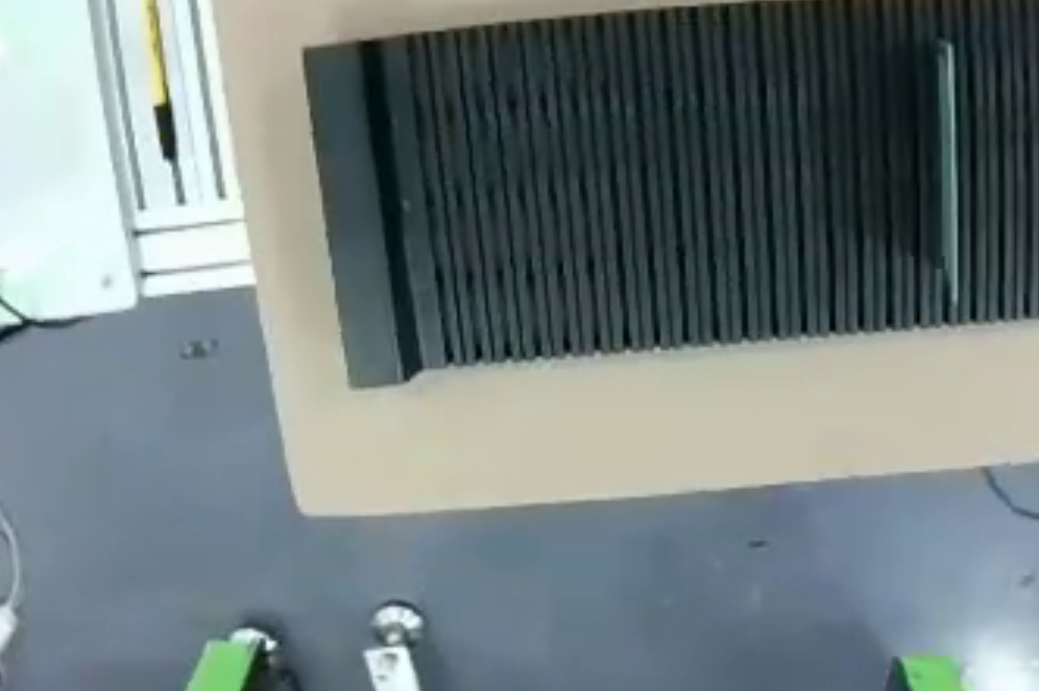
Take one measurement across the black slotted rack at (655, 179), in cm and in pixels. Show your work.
Physical span ~ 17.7 cm
Edge pixels: (761, 2), (790, 339)
Span in pixels = sqrt((790 - 761)**2 + (339 - 2)**2) = 338 px
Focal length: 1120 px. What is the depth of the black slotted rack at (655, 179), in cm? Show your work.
Distance from the camera = focal length * physical span / span in pixels = 1120 * 17.7 / 338 = 58.7 cm
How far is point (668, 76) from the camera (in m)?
0.55
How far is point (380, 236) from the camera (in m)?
0.55
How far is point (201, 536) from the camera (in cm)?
166.1
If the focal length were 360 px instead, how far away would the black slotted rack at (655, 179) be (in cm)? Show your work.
Distance from the camera = focal length * physical span / span in pixels = 360 * 17.7 / 338 = 18.9 cm
